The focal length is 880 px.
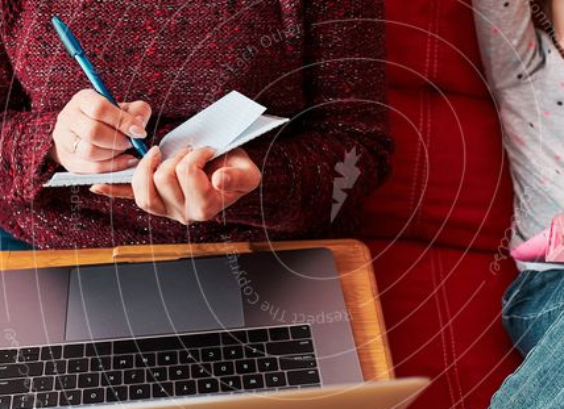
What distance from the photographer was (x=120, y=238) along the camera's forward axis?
0.88m

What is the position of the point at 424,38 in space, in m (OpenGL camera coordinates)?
(0.18, 0.20, -1.08)

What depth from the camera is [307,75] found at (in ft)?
2.86

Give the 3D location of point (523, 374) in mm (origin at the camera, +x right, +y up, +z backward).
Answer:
(216, -152, -776)

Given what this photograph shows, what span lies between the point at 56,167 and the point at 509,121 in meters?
0.54

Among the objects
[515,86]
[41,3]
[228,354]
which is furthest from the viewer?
[515,86]

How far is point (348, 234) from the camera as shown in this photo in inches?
36.9

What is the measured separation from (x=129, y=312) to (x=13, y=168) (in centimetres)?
18

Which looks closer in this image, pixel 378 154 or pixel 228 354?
pixel 228 354

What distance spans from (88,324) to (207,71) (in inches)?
10.3

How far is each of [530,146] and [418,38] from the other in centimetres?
19

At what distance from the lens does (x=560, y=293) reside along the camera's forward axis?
2.87ft

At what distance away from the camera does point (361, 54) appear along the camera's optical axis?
0.85 m

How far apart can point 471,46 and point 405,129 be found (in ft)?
0.43

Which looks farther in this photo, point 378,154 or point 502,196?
point 502,196

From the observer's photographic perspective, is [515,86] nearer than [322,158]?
No

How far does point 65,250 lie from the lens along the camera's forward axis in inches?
32.4

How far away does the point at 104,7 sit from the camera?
84cm

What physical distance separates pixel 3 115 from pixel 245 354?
342mm

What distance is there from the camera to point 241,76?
840 mm

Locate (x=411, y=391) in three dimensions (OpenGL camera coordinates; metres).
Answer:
(0.08, -0.12, -0.54)

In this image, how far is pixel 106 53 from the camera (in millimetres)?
840

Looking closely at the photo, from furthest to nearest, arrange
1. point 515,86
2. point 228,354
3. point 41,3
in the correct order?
1. point 515,86
2. point 41,3
3. point 228,354
